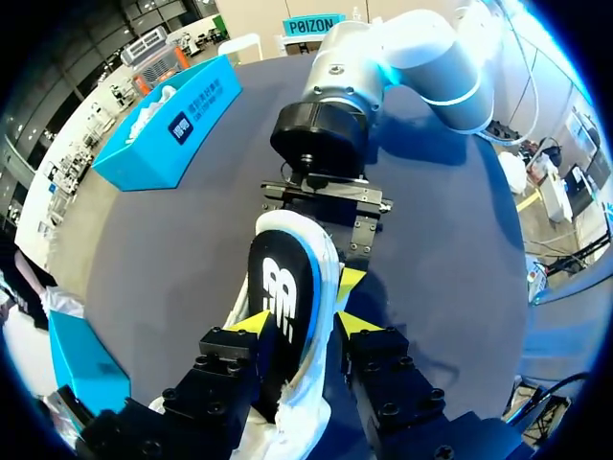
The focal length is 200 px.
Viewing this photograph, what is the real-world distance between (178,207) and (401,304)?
382 mm

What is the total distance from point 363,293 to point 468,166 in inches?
11.35

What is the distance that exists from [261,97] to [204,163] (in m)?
0.237

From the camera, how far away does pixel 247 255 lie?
0.257m

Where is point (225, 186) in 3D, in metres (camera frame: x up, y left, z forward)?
(0.080, 0.132, 0.312)

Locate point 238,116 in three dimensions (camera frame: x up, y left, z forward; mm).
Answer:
(277, 154, 398)

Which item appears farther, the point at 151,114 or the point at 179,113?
the point at 151,114

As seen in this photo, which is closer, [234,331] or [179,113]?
[234,331]

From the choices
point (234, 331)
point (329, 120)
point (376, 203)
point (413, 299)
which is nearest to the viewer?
point (234, 331)

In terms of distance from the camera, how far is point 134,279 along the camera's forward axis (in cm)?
27.8

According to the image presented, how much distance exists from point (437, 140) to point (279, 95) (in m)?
0.371

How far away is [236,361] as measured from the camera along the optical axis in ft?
0.234

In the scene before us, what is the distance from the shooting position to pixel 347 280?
0.165m

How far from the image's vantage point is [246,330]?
91 millimetres

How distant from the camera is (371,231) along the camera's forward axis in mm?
172

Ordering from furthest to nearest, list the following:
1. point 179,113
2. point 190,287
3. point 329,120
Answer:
1. point 179,113
2. point 190,287
3. point 329,120

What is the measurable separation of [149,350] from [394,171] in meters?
0.486

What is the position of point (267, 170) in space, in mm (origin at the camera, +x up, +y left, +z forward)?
(103, 59, 308)

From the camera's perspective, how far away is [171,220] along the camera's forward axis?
1.013ft

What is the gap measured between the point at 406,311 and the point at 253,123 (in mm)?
431

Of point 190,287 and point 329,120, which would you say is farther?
point 190,287

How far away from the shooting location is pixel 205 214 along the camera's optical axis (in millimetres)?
298

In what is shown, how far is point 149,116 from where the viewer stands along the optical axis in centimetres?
35.4
